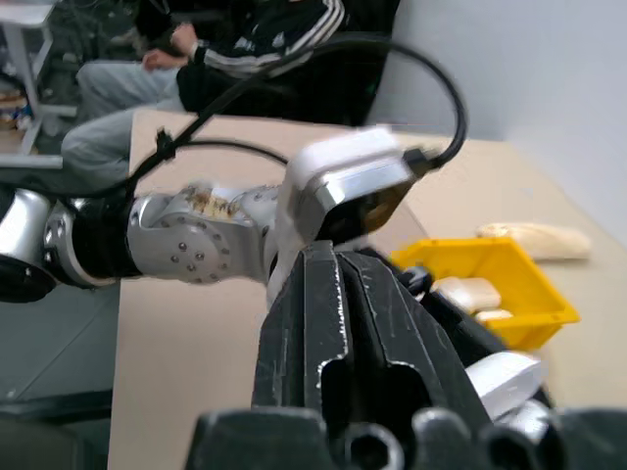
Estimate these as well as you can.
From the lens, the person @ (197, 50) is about 0.98 m away.
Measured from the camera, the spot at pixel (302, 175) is 0.15 m away.
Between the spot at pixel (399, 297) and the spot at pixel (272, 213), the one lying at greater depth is the spot at pixel (272, 213).
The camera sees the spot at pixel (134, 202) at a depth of 0.25 m.
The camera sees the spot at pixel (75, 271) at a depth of 0.25 m.
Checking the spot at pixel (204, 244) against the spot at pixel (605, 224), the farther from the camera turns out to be the spot at pixel (605, 224).
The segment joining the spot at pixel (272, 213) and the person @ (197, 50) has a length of 0.91 m.
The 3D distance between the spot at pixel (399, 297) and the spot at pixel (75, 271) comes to 0.25 m.
